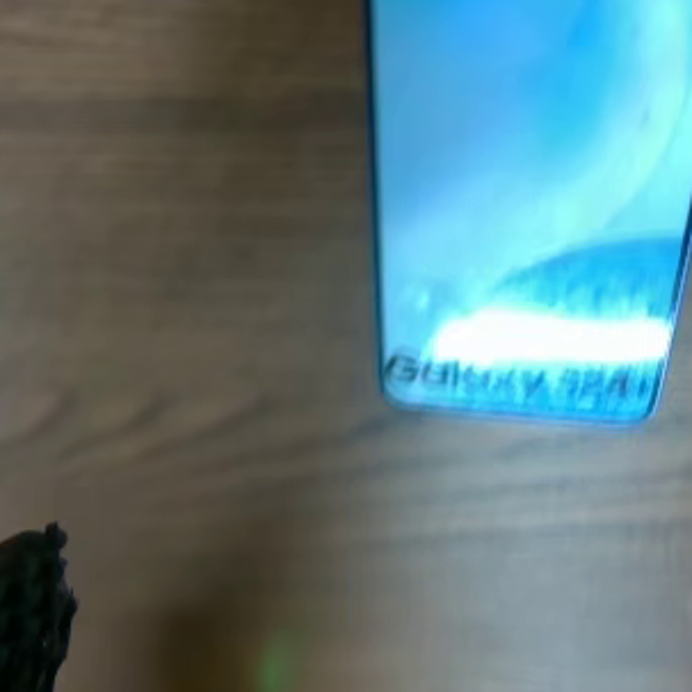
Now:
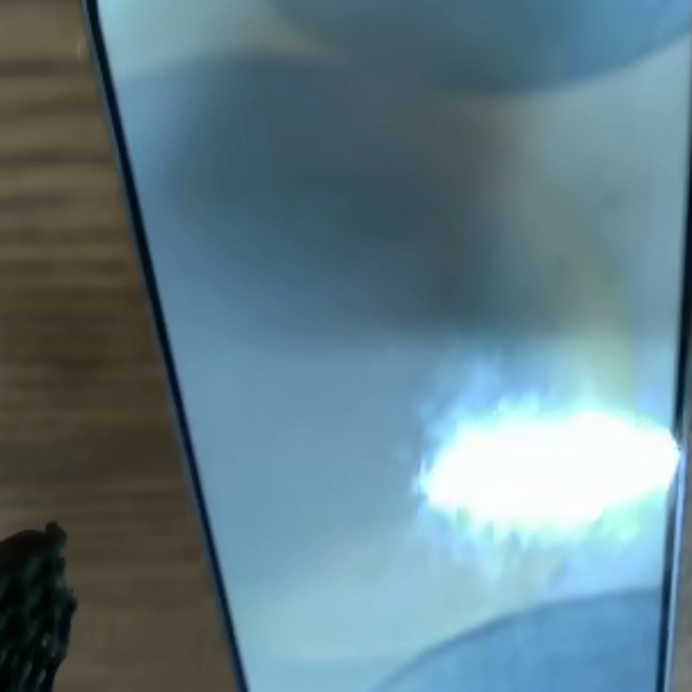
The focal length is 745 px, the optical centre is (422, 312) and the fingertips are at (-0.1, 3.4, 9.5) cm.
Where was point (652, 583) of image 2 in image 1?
[676, 235]
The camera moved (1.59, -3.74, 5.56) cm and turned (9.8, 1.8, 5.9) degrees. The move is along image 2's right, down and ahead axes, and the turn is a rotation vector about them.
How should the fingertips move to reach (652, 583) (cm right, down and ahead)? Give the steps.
In image 1: (676, 235)
Lens distortion: small
Corrected for the turn = (676, 235) rotated by (-9.8, -1.8, -5.9) degrees = (646, 339)
Shift in y = 339 - 583 = -244 px
Pixels from centre = 339 - 312 = 27 px
Depth = (focal length * move down - pixels from centre * move ahead) / shift = (745 * (-3.74) - 27 * 5.56) / (-244) = (-2786.3 - 150.12) / (-244) = -2936.42 / (-244) = 12.0 cm
Right of the camera = (x - centre x) * depth / focal length = (652 - 422) * 12.0 / 745 = 3.7 cm
Down from the camera = (y - centre y) * depth / focal length = (583 - 312) * 12.0 / 745 = 4.4 cm
Offset = (right, down, depth) - fingertips = (3.7, 4.4, 12.0) - (-0.1, 3.4, 9.5) = (3.8, 1.0, 2.5) cm
Between the fingers? no
